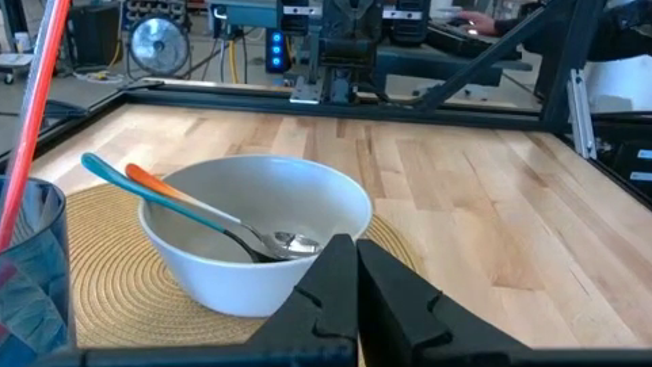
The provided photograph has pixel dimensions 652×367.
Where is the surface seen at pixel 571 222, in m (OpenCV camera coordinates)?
(0.243, 0.039, 0.436)

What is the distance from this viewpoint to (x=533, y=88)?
0.72 meters

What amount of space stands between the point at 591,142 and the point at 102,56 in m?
3.50

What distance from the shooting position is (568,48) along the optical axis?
2.154 ft

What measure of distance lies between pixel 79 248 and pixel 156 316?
112mm

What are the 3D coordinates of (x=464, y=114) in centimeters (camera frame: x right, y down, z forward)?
(20.4, -10.2, 65.2)

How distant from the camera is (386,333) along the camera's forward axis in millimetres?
76

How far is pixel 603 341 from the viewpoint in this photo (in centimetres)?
30.5

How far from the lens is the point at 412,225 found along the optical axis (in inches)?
16.35

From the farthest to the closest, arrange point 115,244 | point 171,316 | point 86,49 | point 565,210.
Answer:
1. point 86,49
2. point 565,210
3. point 115,244
4. point 171,316

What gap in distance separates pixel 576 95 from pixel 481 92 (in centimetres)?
14.6

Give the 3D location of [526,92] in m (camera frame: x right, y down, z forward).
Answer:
(0.331, -0.150, 0.725)

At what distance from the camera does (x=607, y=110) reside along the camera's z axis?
0.67m

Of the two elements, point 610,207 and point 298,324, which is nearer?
point 298,324

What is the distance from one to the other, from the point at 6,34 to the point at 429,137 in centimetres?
391.7

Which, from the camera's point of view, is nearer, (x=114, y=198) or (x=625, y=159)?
(x=114, y=198)

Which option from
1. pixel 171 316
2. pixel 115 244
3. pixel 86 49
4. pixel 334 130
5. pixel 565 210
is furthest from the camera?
pixel 86 49

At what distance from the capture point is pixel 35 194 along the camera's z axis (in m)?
0.21

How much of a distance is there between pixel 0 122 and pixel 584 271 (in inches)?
106.39

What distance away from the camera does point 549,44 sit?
2.244 ft

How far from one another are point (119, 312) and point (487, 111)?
0.59m

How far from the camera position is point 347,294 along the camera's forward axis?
0.07m

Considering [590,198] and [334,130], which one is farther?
[334,130]
